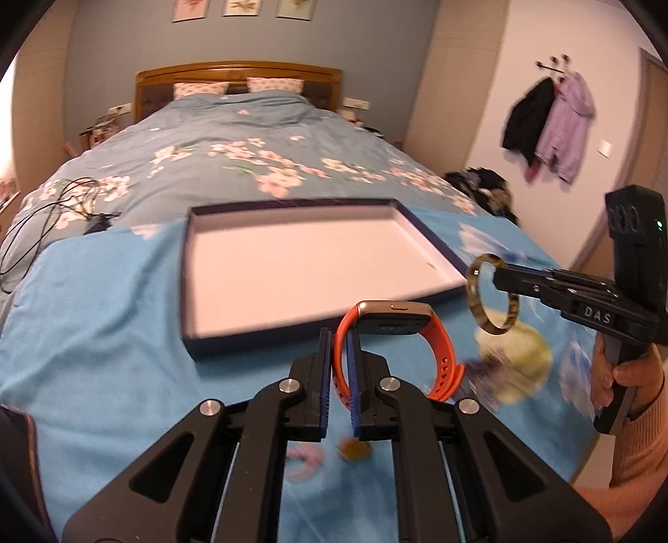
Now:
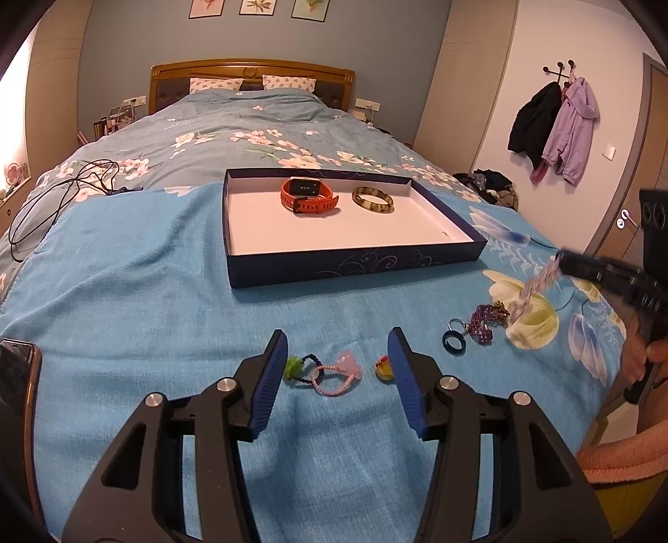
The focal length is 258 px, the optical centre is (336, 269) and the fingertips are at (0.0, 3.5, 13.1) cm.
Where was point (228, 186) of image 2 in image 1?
[193, 227]
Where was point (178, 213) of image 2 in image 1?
[142, 263]
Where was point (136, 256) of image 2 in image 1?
[102, 321]
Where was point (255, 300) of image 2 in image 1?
[218, 375]
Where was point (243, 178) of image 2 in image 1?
[209, 215]
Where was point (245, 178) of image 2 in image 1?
[212, 214]
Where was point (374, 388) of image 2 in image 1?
[338, 472]
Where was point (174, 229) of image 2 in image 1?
[138, 286]
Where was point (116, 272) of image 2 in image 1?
[84, 341]
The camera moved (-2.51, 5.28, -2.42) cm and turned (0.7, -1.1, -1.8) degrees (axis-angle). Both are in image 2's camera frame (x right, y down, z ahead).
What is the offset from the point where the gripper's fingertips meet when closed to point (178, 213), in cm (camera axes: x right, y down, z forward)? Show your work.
In image 1: (142, 263)
Lens distortion: too large to triangulate
Estimated depth ≈ 23.9 cm
Right of the camera ≈ -17.4 cm
Down from the camera ≈ -6.1 cm
From the fingertips = (right, down, depth) - fingertips = (-17.4, -6.1, 23.9) - (0.0, 3.5, 13.1) = (-17.4, -9.6, 10.8) cm
If I closed now, would that point be between the fingertips? no
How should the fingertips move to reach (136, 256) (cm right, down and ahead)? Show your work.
In image 1: (102, 321)
Lens distortion: too large to triangulate
Estimated depth ≈ 17.8 cm
Right of the camera ≈ -17.9 cm
Down from the camera ≈ -1.1 cm
From the fingertips = (right, down, depth) - fingertips = (-17.9, -1.1, 17.8) - (0.0, 3.5, 13.1) = (-17.9, -4.6, 4.7) cm
If I closed now, would that point be between the fingertips? no
